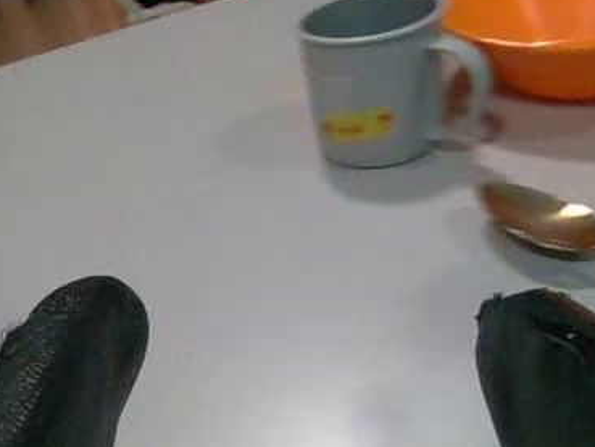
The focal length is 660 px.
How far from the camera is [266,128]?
0.452 meters

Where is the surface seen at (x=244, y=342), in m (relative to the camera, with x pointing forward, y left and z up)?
(0.291, 0.024, -0.053)

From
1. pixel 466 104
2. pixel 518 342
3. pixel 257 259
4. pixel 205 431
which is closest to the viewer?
pixel 518 342

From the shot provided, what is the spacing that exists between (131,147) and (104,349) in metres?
0.402

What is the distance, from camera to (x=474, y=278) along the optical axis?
302 mm

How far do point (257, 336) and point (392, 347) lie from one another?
60 millimetres

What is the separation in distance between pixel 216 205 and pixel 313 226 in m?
0.065

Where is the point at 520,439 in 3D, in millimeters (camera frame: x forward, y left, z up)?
(89, -30, -29)

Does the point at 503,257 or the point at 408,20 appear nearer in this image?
the point at 503,257

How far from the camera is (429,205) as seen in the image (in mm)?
355

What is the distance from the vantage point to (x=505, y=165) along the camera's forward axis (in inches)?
14.74

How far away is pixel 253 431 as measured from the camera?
250 millimetres

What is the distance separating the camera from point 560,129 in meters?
0.393

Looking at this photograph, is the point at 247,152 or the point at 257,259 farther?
the point at 247,152

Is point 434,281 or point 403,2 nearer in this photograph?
point 434,281

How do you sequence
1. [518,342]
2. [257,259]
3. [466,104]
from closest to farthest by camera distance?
1. [518,342]
2. [257,259]
3. [466,104]

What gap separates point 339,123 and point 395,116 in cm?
3.1

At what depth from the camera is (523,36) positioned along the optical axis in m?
0.474

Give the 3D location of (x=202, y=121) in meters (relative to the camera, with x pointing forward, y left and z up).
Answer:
(0.478, 0.069, 0.073)

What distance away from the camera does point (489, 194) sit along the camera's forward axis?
12.22 inches

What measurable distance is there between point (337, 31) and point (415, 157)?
89 millimetres

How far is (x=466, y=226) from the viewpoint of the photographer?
335 millimetres

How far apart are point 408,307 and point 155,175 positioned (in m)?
0.207
